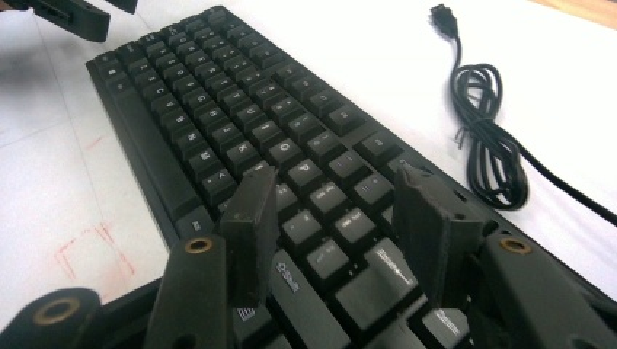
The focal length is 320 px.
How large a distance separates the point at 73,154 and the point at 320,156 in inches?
6.72

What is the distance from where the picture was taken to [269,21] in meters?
0.300

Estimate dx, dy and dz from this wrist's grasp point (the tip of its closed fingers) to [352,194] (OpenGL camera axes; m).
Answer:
(0.013, -0.003, -0.038)

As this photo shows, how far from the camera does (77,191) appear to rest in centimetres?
19.1

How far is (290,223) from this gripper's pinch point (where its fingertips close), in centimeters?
3.8

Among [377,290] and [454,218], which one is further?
[377,290]

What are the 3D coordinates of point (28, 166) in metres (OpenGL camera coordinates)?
(-0.184, 0.005, -0.207)

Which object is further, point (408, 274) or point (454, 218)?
point (408, 274)

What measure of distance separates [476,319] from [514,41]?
0.265 m

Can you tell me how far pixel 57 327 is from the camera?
0.051m

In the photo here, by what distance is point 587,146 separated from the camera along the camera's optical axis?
18.5cm

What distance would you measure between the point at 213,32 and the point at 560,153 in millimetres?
258

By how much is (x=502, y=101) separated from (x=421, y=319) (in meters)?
0.168

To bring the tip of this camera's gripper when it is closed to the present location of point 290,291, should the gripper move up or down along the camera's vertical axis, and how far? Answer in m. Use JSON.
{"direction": "down", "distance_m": 0.040}

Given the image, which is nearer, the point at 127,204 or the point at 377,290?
the point at 377,290

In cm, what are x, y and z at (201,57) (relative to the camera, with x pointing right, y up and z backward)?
(-7.9, 8.7, -23.4)

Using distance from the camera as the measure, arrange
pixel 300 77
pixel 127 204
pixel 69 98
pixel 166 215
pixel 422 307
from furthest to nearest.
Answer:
pixel 69 98
pixel 300 77
pixel 127 204
pixel 166 215
pixel 422 307

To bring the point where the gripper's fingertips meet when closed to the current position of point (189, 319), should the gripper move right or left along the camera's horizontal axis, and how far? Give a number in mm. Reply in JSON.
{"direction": "left", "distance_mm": 28}

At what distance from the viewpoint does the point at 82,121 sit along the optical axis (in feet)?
0.758

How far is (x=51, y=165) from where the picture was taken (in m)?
0.207

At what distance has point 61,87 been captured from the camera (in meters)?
0.259

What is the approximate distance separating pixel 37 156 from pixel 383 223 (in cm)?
23.1

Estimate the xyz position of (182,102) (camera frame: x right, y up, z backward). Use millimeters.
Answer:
(-83, 48, -210)

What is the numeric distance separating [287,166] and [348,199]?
38 mm

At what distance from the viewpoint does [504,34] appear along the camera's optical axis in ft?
0.862

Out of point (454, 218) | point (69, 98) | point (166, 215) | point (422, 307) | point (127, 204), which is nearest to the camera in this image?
point (454, 218)

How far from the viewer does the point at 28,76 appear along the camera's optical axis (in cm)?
27.3
